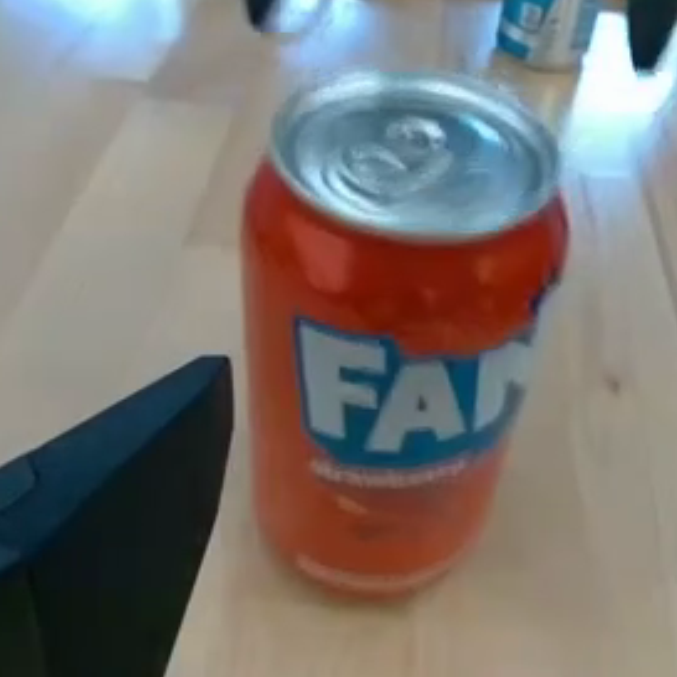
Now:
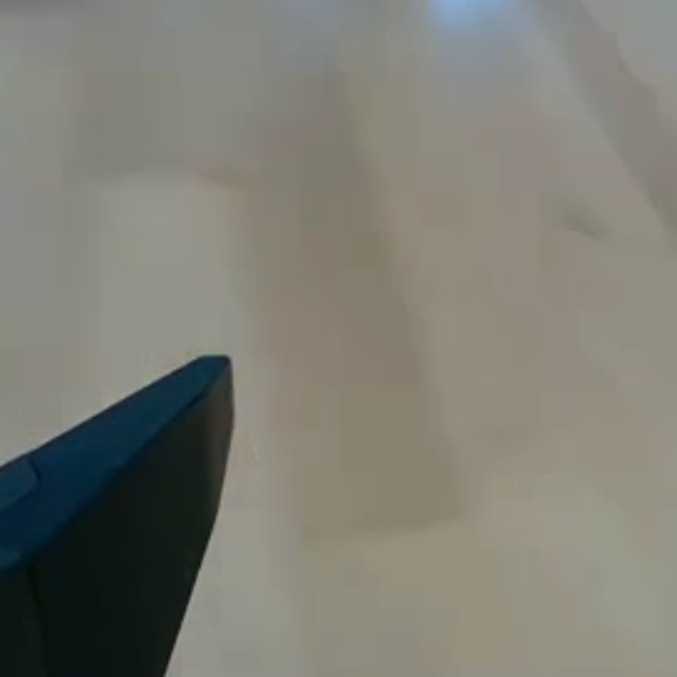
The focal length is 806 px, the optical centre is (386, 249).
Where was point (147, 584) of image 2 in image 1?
on the gripper
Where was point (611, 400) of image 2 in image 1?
[586, 540]
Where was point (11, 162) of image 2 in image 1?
[144, 218]
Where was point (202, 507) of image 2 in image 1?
on the gripper
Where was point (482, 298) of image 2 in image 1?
hidden
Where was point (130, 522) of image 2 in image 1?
on the gripper
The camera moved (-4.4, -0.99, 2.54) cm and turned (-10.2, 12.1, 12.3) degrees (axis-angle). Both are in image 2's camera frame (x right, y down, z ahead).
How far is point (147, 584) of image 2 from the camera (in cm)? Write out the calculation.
Match in image 1: it moves with the camera, so can't triangulate
Estimated depth ~ 7.8 cm
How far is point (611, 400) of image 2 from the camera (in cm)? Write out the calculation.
Match in image 1: (586, 540)
Lens distortion: small
With the camera's turn undone = (586, 540) rotated by (10.2, -12.1, -12.3) degrees = (446, 352)
Parallax in x = 446 - 611 = -165 px
Pixels from centre = 446 - 386 = 60 px
Depth = (focal length * move right - pixels from centre * move ahead) / parallax = (806 * (-4.4) - 60 * 2.54) / (-165) = (-3546.4 - 152.4) / (-165) = -3698.8 / (-165) = 22.4 cm
